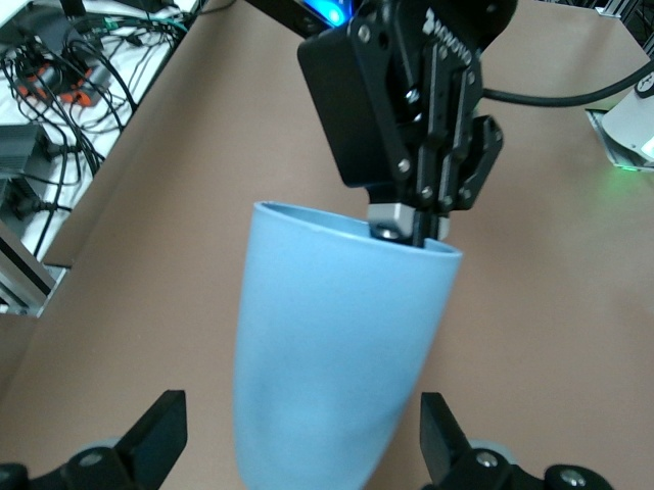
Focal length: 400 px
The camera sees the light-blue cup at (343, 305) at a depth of one hundred seventy-nine millimetres.
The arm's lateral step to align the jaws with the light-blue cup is sixteen millimetres to the right.
